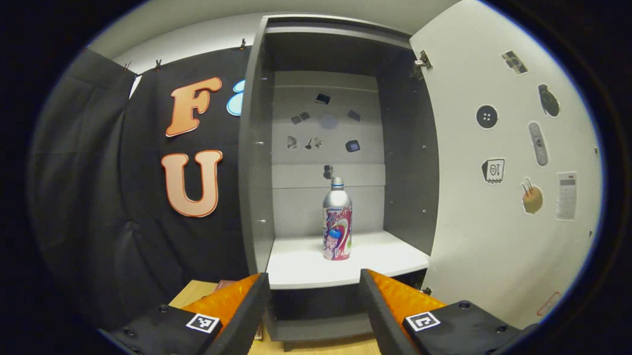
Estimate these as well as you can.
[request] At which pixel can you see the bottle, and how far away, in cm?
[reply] (337,221), 38.3 centimeters
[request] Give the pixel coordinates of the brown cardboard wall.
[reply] Can't see any brown cardboard wall
